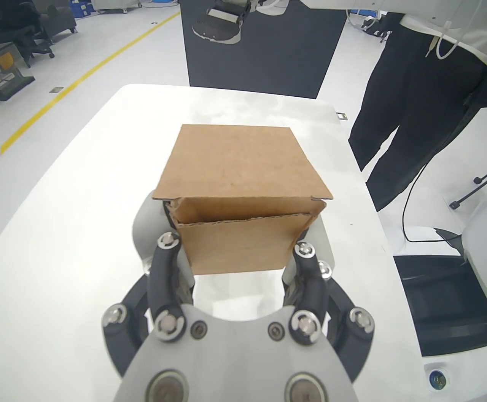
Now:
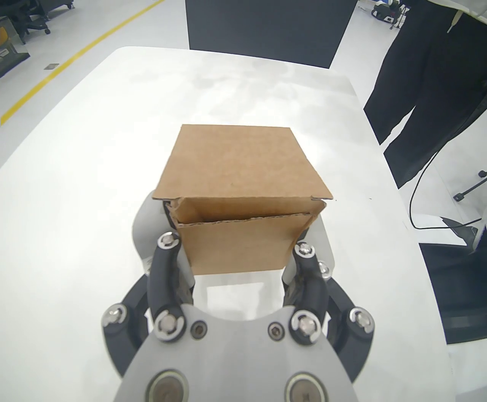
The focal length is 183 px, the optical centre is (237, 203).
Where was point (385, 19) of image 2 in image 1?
[375, 34]
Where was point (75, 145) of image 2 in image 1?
[89, 183]
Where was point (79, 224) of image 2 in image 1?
[95, 255]
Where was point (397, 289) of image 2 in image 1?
[374, 307]
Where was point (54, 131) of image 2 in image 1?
[69, 169]
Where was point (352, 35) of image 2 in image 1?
[343, 51]
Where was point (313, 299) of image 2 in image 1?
on the gripper
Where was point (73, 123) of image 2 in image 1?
[86, 162]
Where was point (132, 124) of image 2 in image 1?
[139, 161]
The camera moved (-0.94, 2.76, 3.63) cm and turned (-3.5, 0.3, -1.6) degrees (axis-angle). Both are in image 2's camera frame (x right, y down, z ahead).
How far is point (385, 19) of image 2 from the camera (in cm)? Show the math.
Same point in image 1: (375, 34)
Lens distortion: too large to triangulate
Estimated depth ≈ 373.9 cm
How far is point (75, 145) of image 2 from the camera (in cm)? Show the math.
Same point in image 1: (89, 183)
Lens distortion: too large to triangulate
Estimated depth ≈ 26.6 cm
